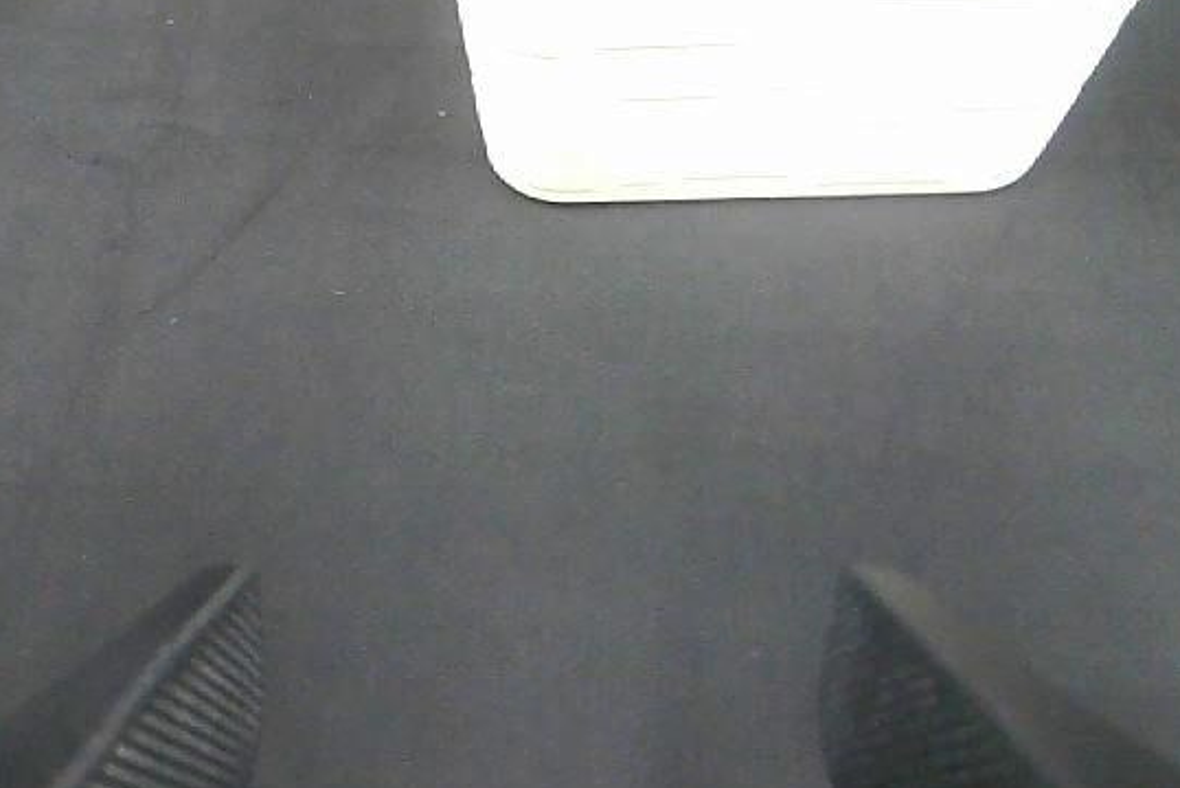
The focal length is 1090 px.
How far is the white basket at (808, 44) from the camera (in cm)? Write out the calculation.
Physical size ≈ 21.2 cm
Edges: (463, 37), (1115, 37)
Size in pixels = 1115 − 463 = 652 px
Distance = focal length × physical size / size in pixels = 1090 × 21.2 / 652 = 35.4 cm
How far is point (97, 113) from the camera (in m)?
0.458
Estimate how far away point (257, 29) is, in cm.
48.4
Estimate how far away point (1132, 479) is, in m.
0.358
